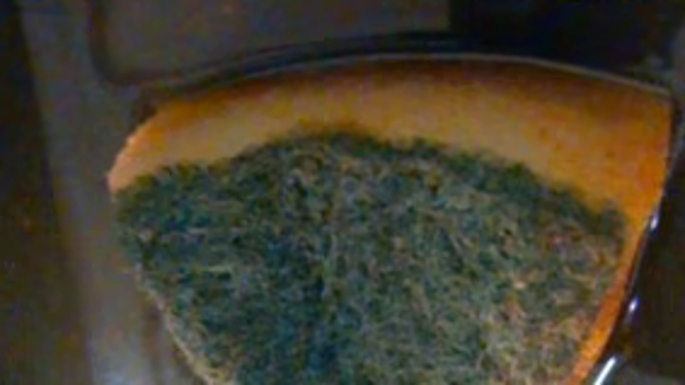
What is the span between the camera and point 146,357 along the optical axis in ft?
0.393

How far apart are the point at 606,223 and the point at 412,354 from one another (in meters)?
0.025

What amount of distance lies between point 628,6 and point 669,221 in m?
0.027

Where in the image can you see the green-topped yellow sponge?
(403, 381)

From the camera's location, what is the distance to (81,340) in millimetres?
121

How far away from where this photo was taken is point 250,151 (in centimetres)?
8.7

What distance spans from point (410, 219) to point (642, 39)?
0.034 metres

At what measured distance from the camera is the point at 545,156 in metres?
0.081

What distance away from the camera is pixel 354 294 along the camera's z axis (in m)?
0.085

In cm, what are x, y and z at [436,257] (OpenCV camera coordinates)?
(1.0, 0.7, 8.3)

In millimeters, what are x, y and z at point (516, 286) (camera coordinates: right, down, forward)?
(19, 10, 82)

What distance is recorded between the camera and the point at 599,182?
0.081 m

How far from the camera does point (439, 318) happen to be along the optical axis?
0.277ft

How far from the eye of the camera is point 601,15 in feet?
0.293

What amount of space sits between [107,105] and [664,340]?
0.079 m
